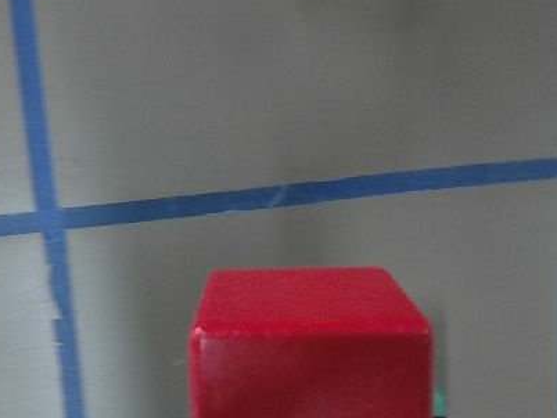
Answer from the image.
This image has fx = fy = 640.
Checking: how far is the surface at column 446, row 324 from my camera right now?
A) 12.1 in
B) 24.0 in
A) 12.1 in
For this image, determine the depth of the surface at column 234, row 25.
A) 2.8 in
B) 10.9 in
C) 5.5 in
B) 10.9 in
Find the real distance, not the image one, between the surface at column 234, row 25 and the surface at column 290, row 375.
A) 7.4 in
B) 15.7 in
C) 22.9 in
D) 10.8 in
A) 7.4 in
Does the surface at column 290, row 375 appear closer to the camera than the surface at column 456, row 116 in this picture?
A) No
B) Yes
B) Yes
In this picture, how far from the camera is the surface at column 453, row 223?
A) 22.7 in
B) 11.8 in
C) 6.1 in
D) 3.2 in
B) 11.8 in
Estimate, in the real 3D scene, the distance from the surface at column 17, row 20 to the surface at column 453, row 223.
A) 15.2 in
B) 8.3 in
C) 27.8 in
B) 8.3 in
